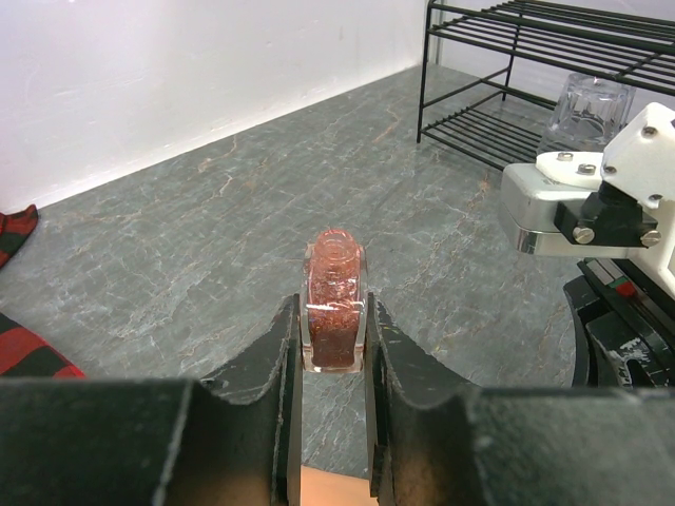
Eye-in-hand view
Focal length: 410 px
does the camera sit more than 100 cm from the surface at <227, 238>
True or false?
False.
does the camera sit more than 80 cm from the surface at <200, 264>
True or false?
False.
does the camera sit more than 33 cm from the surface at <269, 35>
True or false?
True.
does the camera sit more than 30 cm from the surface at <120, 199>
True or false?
True.
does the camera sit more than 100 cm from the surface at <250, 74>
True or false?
False.
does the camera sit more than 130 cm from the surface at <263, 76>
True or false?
False.
